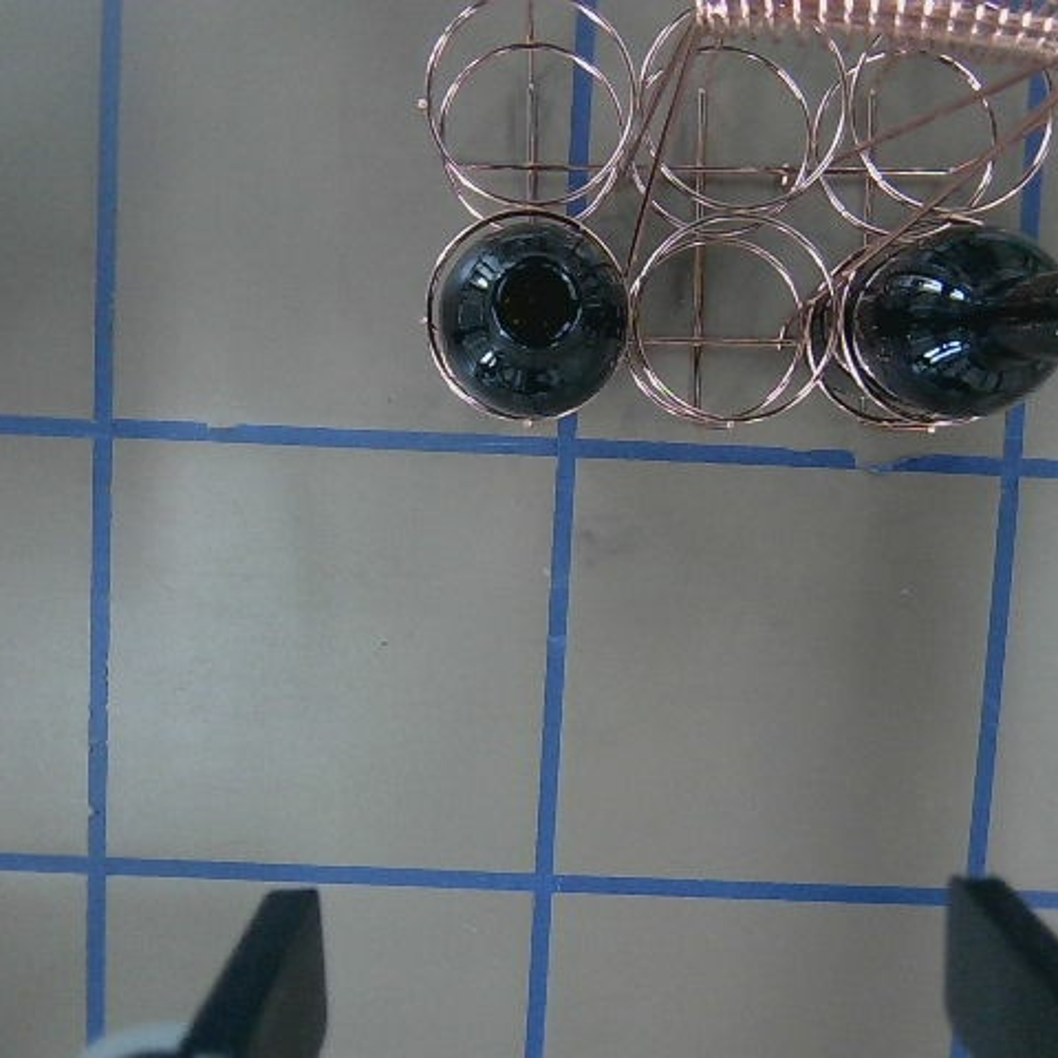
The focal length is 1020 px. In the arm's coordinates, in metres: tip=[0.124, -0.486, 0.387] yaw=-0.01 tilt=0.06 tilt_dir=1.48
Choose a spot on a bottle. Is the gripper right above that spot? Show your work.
Bottle: pixel (966, 318)
Spot straight below the gripper: (573, 615)
Gap right in the image ≈ 0.135 m
Gap up in the image ≈ 0.123 m
Image right, in the arm's axes = (cos(yaw), sin(yaw)) = (cos(-0.01), sin(-0.01)) = (1.000, -0.010)
Image up, in the arm's axes = (-sin(yaw), cos(yaw)) = (0.010, 1.000)
Move = gap right · image right + gap up · image up = 0.135 · (1.000, -0.010) + 0.123 · (0.010, 1.000) = (0.136, 0.122) m
New position = tip + move = (0.124, -0.486) + (0.136, 0.122) = (0.260, -0.364) m
Distance to move = √(0.136² + 0.122²) = 0.183 m
Lined up (within 0.02 m)? 0.183 ≥ 0.02, so no
